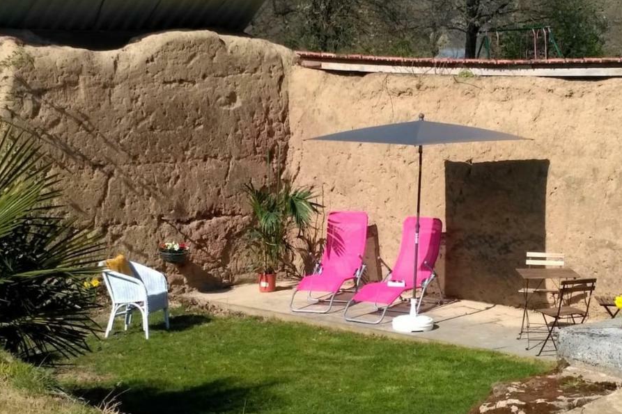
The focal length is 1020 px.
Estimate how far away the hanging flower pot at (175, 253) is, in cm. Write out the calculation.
Edge pixels: (159, 252), (188, 252)
Physical size ≈ 34.7 cm
Size in the image = 188 − 159 = 29 px
Distance = focal length × physical size ÷ size in the image = 1020 × 34.7 ÷ 29 = 1220.5 cm
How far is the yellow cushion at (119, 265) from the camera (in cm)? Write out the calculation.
Edge pixels: (104, 263), (134, 271)
Physical size ≈ 32.6 cm
Size in the image = √((134 − 104)² + (271 − 263)²) = 31 px
Distance = focal length × physical size ÷ size in the image = 1020 × 32.6 ÷ 31 = 1072.6 cm
